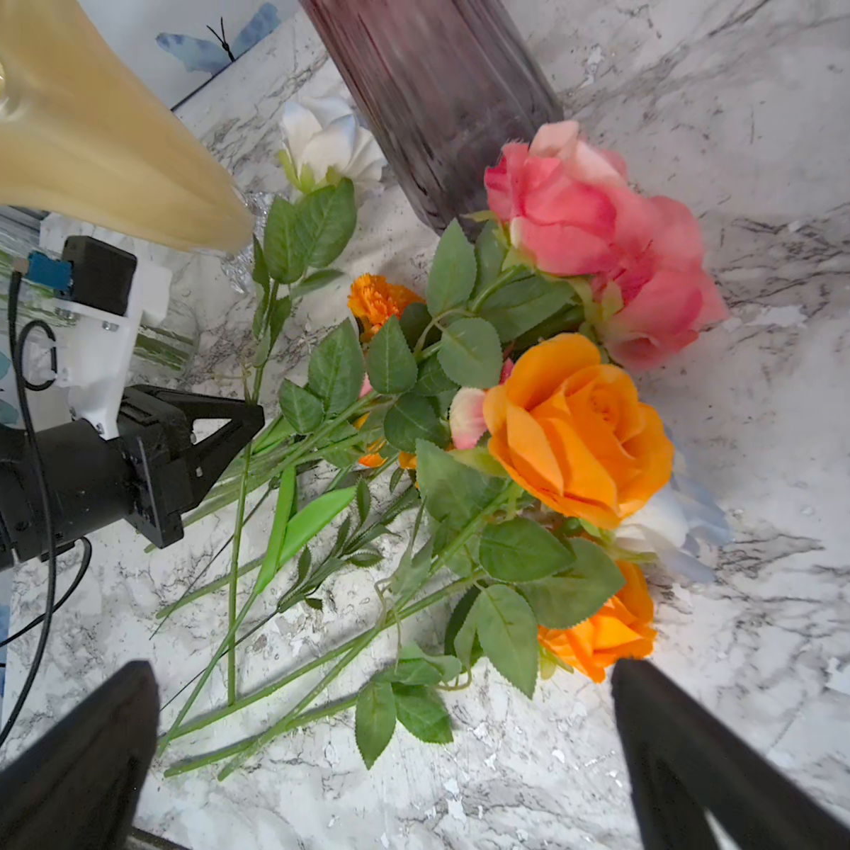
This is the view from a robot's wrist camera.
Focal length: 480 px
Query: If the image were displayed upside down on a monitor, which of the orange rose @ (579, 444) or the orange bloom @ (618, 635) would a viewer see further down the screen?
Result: The orange rose.
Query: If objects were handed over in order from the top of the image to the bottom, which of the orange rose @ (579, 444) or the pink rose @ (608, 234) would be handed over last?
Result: The orange rose.
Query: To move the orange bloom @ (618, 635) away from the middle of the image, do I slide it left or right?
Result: Right.
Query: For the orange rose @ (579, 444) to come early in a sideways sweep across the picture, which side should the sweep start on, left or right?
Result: Right.
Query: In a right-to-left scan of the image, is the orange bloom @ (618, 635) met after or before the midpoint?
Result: Before.
